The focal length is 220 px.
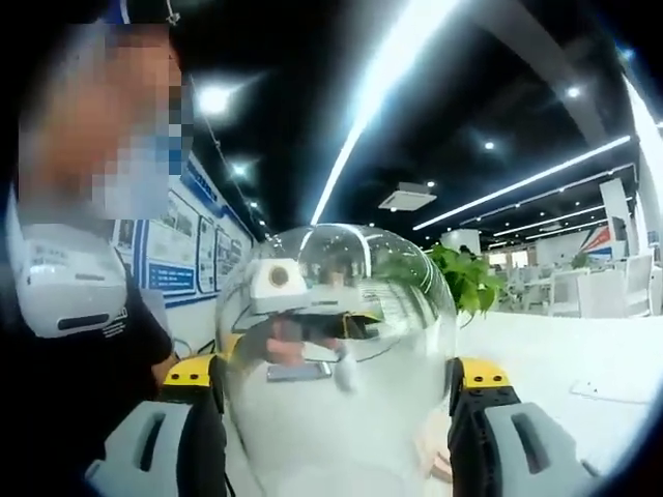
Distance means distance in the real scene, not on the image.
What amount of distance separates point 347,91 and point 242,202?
10.823ft

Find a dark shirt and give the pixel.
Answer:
(63, 383)

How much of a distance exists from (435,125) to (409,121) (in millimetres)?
349

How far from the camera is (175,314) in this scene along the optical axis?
1726 mm

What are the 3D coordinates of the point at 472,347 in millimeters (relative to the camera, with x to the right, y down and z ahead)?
(410, 290, 547)

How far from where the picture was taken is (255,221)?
17.120 feet

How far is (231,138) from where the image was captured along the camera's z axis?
7.714 feet

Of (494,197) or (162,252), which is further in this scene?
(494,197)

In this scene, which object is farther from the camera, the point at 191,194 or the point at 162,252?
the point at 191,194

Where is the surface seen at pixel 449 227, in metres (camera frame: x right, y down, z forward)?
(2.839, -0.710, 5.232)

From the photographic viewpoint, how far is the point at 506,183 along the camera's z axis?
3063 millimetres

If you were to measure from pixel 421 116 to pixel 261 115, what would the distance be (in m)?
1.872

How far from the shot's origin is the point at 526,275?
10.548 ft

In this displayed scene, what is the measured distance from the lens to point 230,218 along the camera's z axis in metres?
4.022

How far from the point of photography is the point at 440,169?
3.103 meters

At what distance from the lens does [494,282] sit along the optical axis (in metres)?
0.468

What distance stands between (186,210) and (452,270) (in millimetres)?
2712

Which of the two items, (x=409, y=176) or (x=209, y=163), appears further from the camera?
(x=409, y=176)
